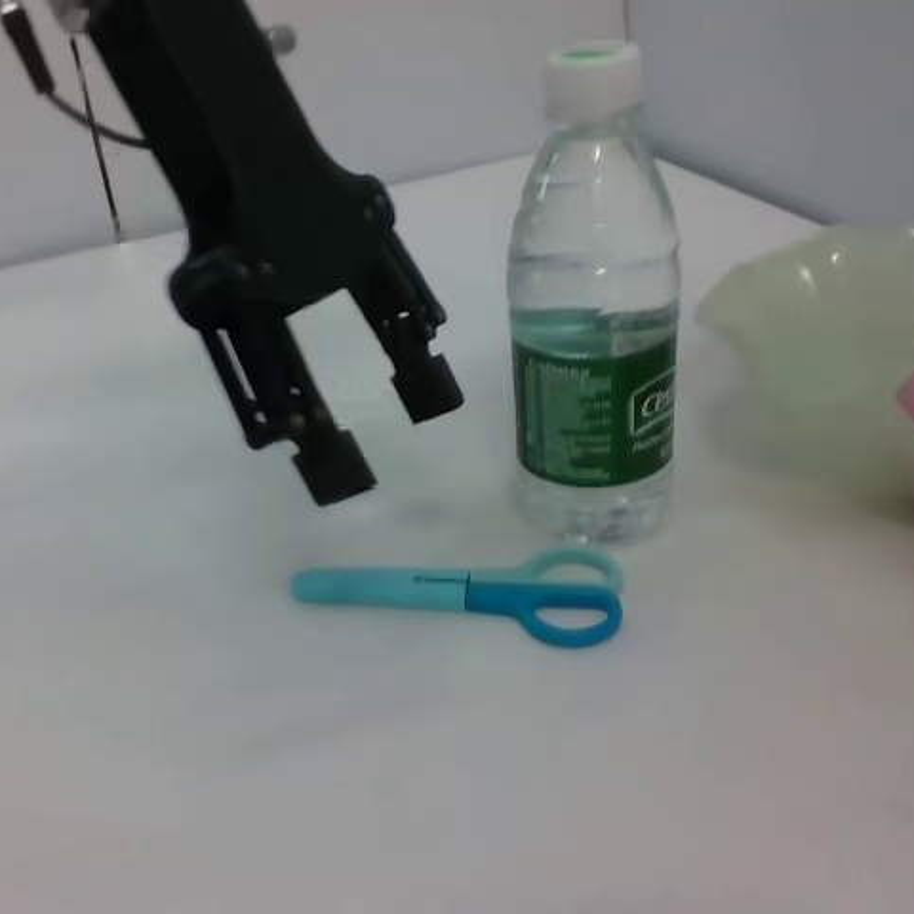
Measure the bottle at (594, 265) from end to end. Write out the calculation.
True span ≈ 18.1 cm
Opposite edges: (594, 44), (594, 543)
Apparent span = 543 - 44 = 499 px
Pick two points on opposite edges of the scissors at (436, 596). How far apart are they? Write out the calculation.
True span ≈ 11.9 cm
Opposite edges: (294, 596), (617, 596)
Apparent span = 617 - 294 = 323 px
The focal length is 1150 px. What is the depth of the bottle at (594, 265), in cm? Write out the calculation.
Distance from the camera = focal length × true span / apparent span = 1150 × 18.1 / 499 = 41.7 cm
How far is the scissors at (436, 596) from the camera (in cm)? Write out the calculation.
Distance from the camera = focal length × true span / apparent span = 1150 × 11.9 / 323 = 42.4 cm
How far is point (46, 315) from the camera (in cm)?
72.0
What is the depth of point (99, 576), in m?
0.463
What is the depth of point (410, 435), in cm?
53.7
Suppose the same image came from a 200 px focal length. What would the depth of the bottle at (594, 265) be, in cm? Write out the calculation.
Distance from the camera = focal length × true span / apparent span = 200 × 18.1 / 499 = 7.3 cm
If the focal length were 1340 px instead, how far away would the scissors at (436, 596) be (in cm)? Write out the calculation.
Distance from the camera = focal length × true span / apparent span = 1340 × 11.9 / 323 = 49.4 cm
